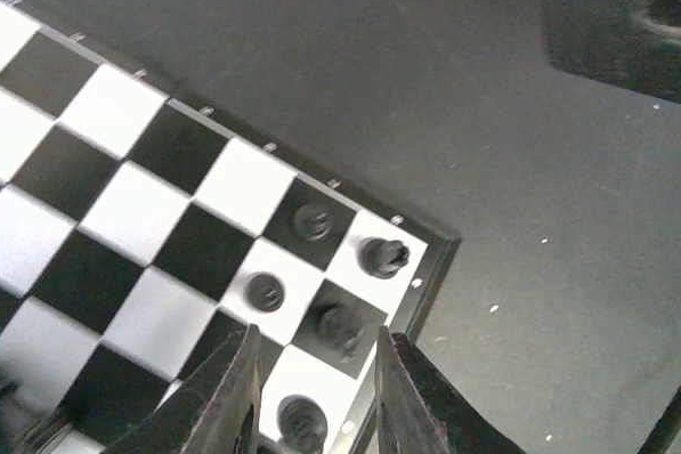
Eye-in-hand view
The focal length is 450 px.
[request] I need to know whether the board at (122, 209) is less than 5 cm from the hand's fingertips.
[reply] no
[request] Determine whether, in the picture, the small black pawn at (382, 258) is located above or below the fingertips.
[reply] The small black pawn at (382, 258) appears above the fingertips in the picture.
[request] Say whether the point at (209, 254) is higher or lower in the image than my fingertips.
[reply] In the image, the point at (209, 254) appears higher than the fingertips.
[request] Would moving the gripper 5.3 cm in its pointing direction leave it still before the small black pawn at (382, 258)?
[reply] yes
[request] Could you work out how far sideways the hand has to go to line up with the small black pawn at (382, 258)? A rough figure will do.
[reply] About 1 in right.
